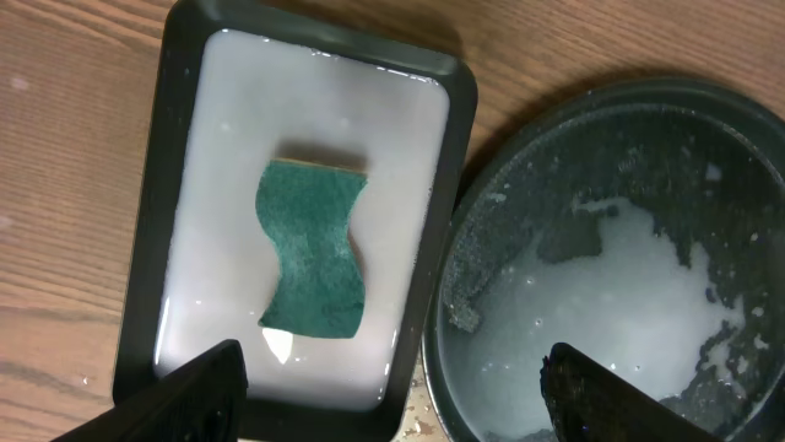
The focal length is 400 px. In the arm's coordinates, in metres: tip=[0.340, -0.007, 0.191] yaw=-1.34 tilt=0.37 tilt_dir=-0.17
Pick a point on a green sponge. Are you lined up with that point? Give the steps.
Green sponge: at (307, 194)
Going straight down, the gripper lands at: (353, 237)
Error right in the picture ~ -0.030 m
Error up in the picture ~ 0.033 m
Picture right, in the arm's axes = (cos(yaw), sin(yaw)) = (cos(-1.34), sin(-1.34)) = (0.229, -0.973)
Picture up, in the arm's axes = (-sin(yaw), cos(yaw)) = (0.973, 0.229)
Move = error right * picture right + error up * picture up = -0.030 * (0.229, -0.973) + 0.033 * (0.973, 0.229) = (0.025, 0.037) m
New position = tip + move = (0.340, -0.007) + (0.025, 0.037) = (0.365, 0.030) m
Length of the move = sqrt(0.025**2 + 0.037**2) = 0.045 m
Lined up (within 0.02 m)? 0.045 >= 0.02, so no
